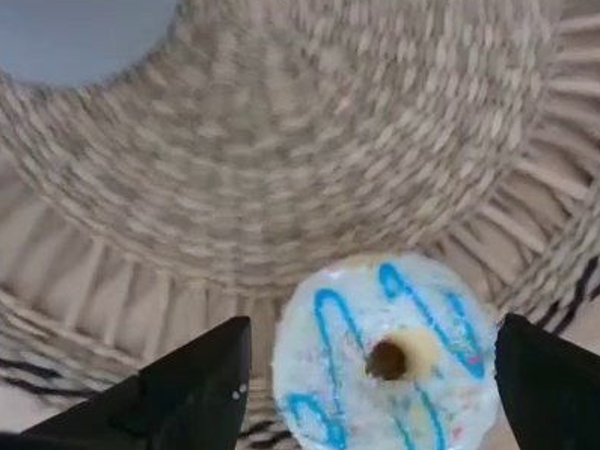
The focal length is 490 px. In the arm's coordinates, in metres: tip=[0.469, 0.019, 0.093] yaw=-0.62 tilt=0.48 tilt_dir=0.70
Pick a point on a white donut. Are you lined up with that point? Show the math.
White donut: at (388, 366)
Spot straight below the gripper: (321, 331)
Offset right in the image ≈ 0.025 m
Offset up in the image ≈ -0.012 m
Image right, in the arm's axes = (cos(yaw), sin(yaw)) = (cos(-0.62), sin(-0.62)) = (0.814, -0.581)
Image up, in the arm's axes = (-sin(yaw), cos(yaw)) = (0.581, 0.814)
Move = offset right · image right + offset up · image up = 0.025 · (0.814, -0.581) + (-0.012) · (0.581, 0.814) = (0.013, -0.024) m
Target = tip + move = (0.469, 0.019) + (0.013, -0.024) = (0.482, -0.005) m
Distance to move = √(0.013² + (-0.024)²) = 0.027 m
Lined up (within 0.02 m)? 0.027 ≥ 0.02, so no
